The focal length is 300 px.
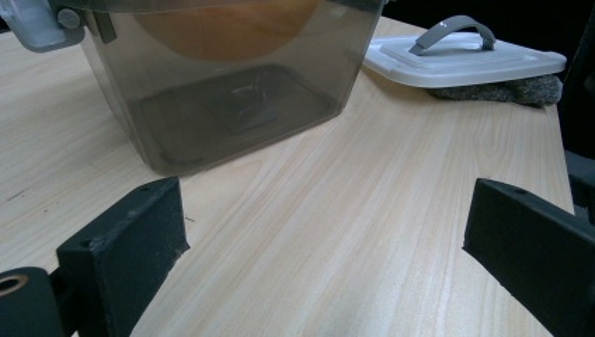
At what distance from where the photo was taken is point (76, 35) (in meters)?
0.14

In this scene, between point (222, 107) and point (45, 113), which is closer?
point (222, 107)

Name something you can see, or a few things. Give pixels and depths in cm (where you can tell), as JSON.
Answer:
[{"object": "orange plush toy", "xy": [225, 27], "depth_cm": 16.1}, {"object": "clear bin", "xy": [232, 77]}, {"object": "grey cloth", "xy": [515, 89], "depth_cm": 35.8}, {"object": "white lid", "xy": [463, 59], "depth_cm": 34.8}]

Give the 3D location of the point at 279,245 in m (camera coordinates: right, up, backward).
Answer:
(-0.010, -0.048, -0.191)

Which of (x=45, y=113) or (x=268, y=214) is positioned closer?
(x=268, y=214)

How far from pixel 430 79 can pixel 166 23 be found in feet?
0.85

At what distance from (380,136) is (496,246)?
21.3cm

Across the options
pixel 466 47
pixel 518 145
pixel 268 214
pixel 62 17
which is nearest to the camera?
pixel 62 17

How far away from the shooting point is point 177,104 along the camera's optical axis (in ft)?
0.59

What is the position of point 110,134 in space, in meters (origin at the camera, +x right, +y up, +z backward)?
(-0.153, 0.028, -0.248)

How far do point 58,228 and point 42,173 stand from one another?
0.06 m

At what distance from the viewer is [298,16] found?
185 mm

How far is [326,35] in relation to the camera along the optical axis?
214 millimetres

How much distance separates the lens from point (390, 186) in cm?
24.0

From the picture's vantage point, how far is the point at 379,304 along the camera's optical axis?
0.560 feet

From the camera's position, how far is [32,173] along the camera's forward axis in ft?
0.69

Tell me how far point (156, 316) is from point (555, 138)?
39.8cm

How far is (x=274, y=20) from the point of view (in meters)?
0.18
